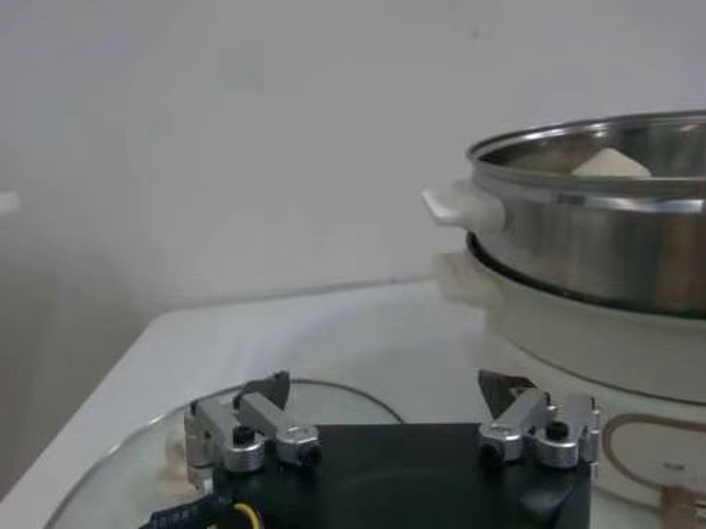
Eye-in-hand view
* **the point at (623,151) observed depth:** 17 inches.
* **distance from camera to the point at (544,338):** 12 inches.
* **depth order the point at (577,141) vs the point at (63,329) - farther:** The point at (63,329).
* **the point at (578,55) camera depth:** 24 inches.
